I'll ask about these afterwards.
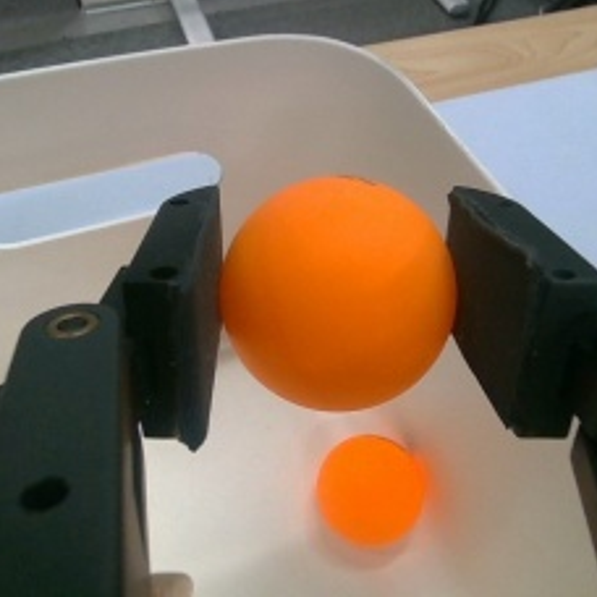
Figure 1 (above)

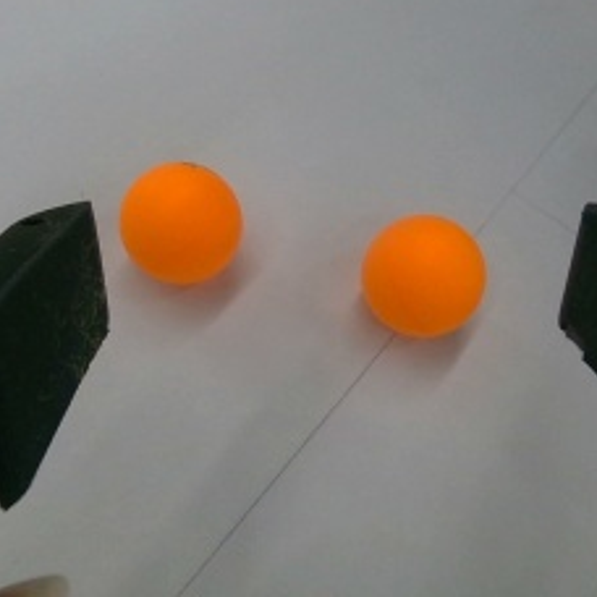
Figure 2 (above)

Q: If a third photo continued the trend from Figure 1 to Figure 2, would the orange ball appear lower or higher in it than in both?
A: Higher
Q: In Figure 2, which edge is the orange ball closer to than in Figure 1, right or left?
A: Left
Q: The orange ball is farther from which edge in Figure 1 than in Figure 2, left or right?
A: Left
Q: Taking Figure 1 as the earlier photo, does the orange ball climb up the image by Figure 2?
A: Yes
